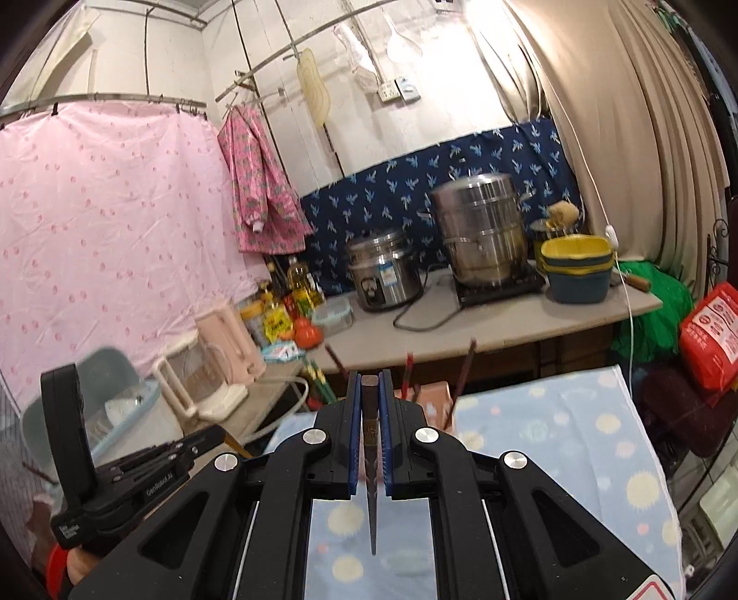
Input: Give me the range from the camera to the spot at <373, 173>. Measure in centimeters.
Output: about 108.1 cm
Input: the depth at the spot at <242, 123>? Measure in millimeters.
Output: about 996 mm
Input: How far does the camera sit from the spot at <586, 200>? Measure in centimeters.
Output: about 76.9 cm
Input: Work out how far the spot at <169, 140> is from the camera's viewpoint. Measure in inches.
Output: about 31.3 in
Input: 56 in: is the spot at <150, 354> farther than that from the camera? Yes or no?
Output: no
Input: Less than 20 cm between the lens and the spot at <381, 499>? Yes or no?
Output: no
